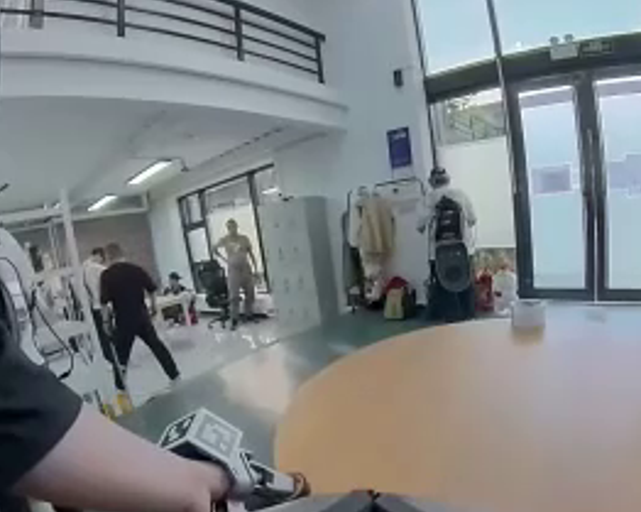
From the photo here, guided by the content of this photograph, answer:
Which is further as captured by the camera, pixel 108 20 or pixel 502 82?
pixel 502 82

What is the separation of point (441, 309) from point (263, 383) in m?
2.055

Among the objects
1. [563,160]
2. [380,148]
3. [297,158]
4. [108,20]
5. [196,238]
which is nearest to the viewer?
[108,20]

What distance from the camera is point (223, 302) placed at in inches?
262.53

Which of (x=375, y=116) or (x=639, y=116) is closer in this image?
(x=639, y=116)

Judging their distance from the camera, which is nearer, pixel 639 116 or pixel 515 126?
pixel 639 116

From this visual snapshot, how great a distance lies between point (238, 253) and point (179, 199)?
2.251m

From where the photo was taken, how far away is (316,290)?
509.6 cm

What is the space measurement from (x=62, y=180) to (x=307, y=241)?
3.833 meters

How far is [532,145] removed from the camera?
3844 millimetres

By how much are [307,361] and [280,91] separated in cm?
293.2

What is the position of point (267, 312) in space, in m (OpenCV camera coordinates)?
(-0.936, 0.974, 6.475)

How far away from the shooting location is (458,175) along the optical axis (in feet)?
14.572

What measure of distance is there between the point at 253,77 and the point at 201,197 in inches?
155.51

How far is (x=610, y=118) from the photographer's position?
3.230m

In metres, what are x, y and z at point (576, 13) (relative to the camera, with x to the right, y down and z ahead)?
(2.711, -2.842, 3.268)

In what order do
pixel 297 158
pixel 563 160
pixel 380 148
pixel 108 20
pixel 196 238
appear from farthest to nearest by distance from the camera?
1. pixel 196 238
2. pixel 297 158
3. pixel 380 148
4. pixel 563 160
5. pixel 108 20

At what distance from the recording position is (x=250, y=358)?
3.870m

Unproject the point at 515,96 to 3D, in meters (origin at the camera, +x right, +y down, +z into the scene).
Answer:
(2.185, -1.920, 3.855)

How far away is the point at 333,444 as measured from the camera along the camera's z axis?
2.045 feet

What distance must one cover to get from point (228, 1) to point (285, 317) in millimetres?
4182

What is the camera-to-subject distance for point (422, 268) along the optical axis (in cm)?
438.8

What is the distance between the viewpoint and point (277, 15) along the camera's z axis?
4.387m
